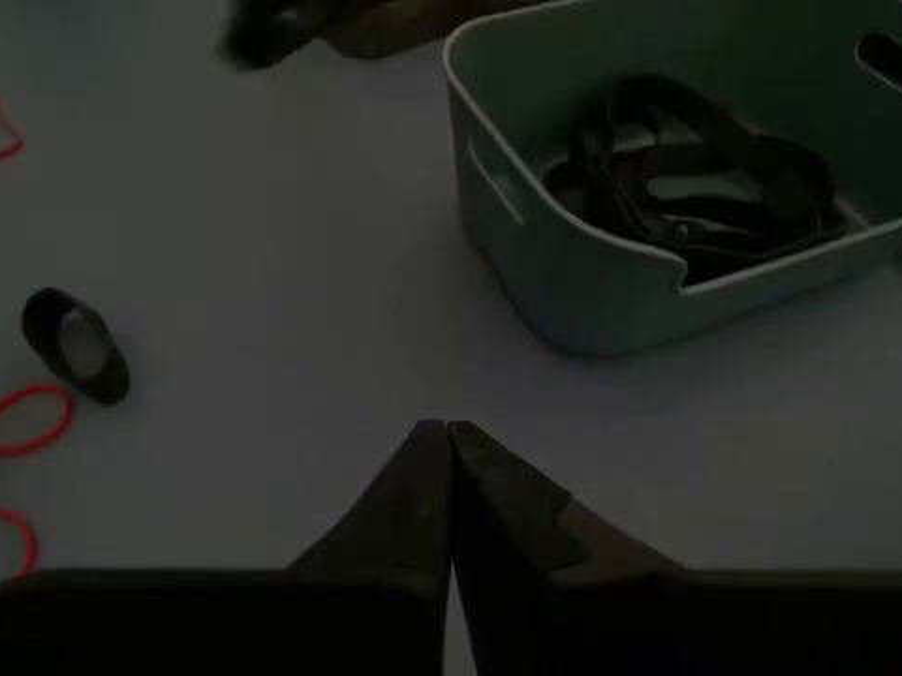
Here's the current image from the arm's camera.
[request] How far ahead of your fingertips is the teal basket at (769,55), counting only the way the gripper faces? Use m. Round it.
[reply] 0.24 m.
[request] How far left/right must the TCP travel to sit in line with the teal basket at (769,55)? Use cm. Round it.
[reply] Right: 18 cm.
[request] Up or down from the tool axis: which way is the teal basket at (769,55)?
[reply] Up.
